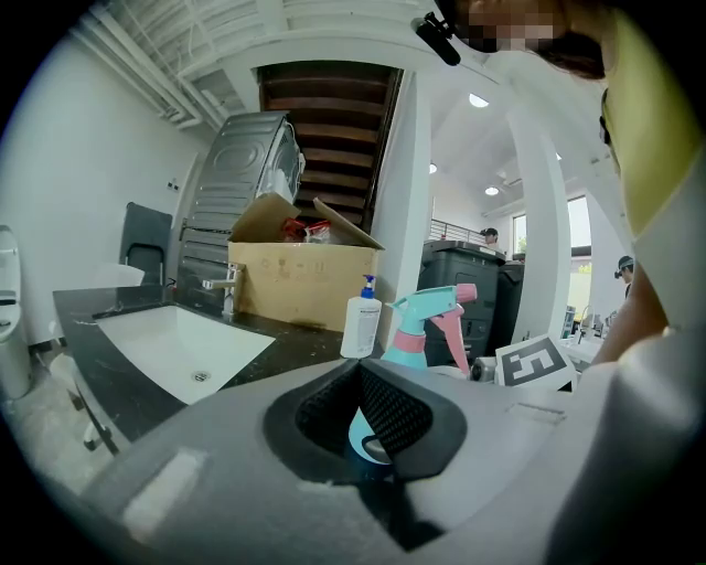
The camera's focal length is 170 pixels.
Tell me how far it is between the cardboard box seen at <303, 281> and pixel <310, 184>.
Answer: Roughly 1.877 m in a straight line.
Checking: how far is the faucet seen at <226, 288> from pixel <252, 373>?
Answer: That's roughly 0.342 m.
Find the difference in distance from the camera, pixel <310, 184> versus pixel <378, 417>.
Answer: My estimate is 1.811 m.
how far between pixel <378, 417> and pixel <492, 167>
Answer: The distance is about 6.972 m.
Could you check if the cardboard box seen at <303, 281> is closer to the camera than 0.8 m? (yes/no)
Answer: Yes.
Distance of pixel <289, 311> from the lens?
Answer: The camera is 0.520 m from pixel <289, 311>.
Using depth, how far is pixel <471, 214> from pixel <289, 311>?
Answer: They're about 8.124 m apart.
